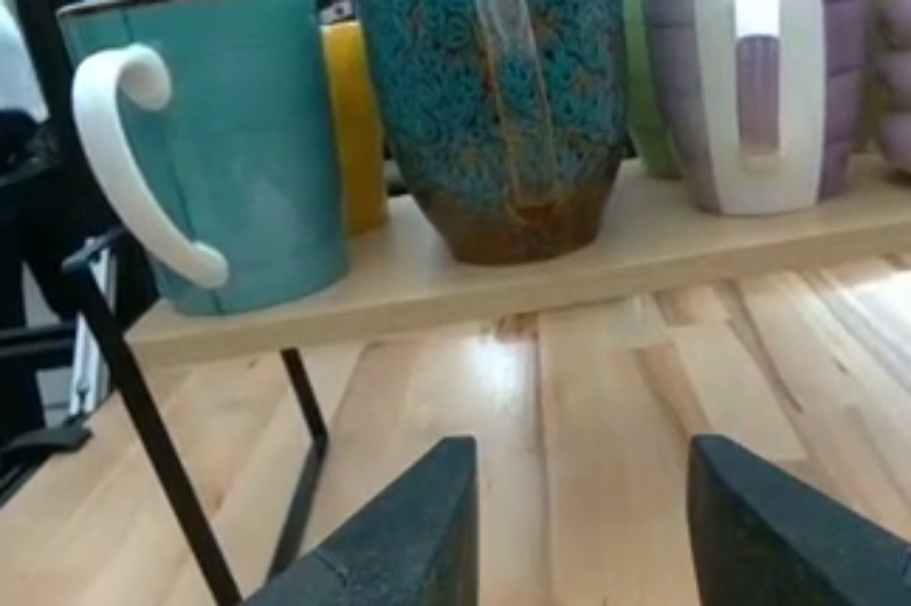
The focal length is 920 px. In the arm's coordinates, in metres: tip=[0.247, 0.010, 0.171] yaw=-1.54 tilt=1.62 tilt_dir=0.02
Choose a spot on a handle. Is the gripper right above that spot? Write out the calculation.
Handle: at (503, 15)
Spot straight below the gripper: below the picture
Offset right in the picture ≈ -0.007 m
Offset up in the picture ≈ 0.218 m
Picture right, in the arm's axes = (cos(yaw), sin(yaw)) = (cos(-1.54), sin(-1.54)) = (0.031, -1.000)
Picture up, in the arm's axes = (-sin(yaw), cos(yaw)) = (1.000, 0.031)
Move = offset right · picture right + offset up · picture up = -0.007 · (0.031, -1.000) + 0.218 · (1.000, 0.031) = (0.218, 0.014) m
Goal = tip + move = (0.247, 0.010) + (0.218, 0.014) = (0.465, 0.024) m
Distance to move = √(0.218² + 0.014²) = 0.218 m
Lined up (within 0.02 m)? 0.218 ≥ 0.02, so no
